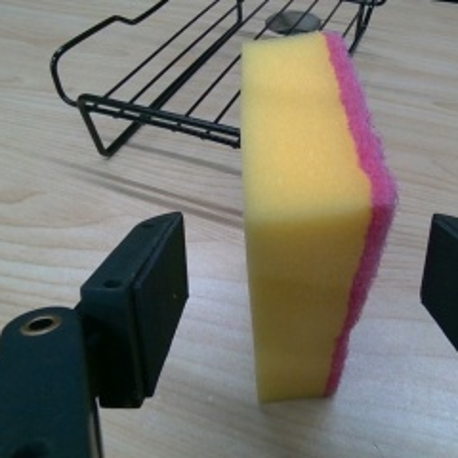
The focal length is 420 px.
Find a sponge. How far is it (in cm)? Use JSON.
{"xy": [315, 176], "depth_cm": 8.2}
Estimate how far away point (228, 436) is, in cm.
15.3
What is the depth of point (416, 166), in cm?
24.3
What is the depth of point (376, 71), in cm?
31.2
